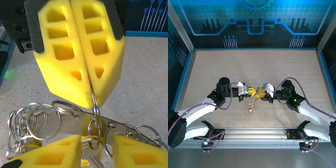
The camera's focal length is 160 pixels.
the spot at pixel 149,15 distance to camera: 0.70 m
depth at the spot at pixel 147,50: 0.59 m
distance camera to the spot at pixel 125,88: 0.42 m
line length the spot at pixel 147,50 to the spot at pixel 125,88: 0.25 m
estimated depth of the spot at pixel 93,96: 0.08 m
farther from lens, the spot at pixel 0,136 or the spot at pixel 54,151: the spot at pixel 0,136
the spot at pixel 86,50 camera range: 0.09 m
